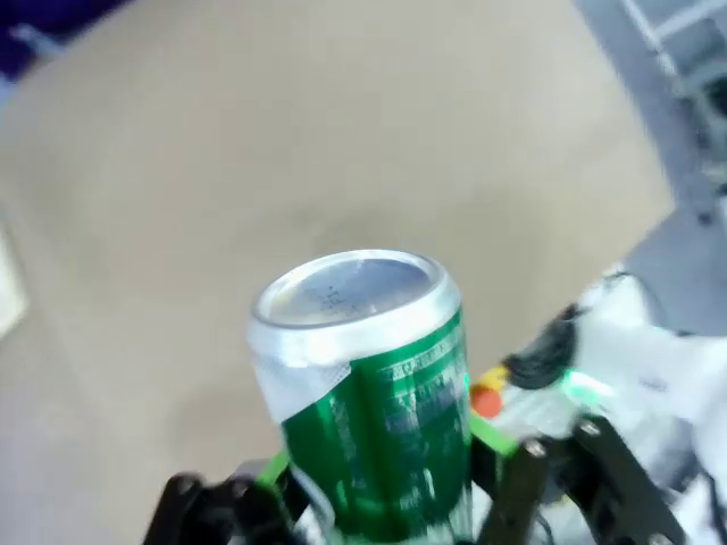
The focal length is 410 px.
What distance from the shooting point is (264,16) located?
0.381 metres

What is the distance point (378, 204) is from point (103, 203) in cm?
28.0

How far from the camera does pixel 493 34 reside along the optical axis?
45.4 cm

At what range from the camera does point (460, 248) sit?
0.447 m

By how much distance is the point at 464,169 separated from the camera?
44.9 cm

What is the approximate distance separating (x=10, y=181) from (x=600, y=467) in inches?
19.89

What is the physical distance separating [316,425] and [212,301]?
0.307m

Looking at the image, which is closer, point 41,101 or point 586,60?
point 41,101

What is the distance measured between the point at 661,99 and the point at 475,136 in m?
1.681

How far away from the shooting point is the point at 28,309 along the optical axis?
321 millimetres

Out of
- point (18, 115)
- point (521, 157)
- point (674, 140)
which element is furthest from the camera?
point (674, 140)

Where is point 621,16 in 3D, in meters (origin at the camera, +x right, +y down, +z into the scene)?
(1.226, -1.224, 1.329)

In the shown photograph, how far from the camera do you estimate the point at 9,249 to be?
313 millimetres

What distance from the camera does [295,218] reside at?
39.7 cm

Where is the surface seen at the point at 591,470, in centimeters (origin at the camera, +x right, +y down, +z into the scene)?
(6.3, 5.1, 9.1)

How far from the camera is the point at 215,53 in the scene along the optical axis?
37.0cm

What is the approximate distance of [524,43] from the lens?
18.28 inches

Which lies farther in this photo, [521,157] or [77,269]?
[521,157]

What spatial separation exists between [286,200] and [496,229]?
0.243 metres

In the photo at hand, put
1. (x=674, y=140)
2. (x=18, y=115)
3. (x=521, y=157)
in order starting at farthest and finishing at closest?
(x=674, y=140) > (x=521, y=157) > (x=18, y=115)

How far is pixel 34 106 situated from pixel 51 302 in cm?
21.6

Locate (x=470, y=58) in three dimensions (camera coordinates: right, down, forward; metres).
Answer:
(0.142, -0.277, 0.448)

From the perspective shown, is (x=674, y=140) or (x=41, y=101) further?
(x=674, y=140)
